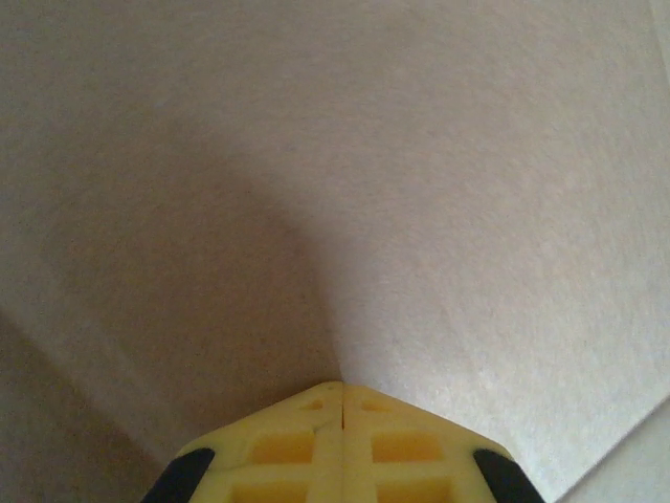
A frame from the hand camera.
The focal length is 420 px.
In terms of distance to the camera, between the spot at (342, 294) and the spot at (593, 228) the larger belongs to the spot at (593, 228).
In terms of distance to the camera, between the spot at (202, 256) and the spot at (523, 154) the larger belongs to the spot at (523, 154).
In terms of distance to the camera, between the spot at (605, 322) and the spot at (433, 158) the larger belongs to the spot at (605, 322).
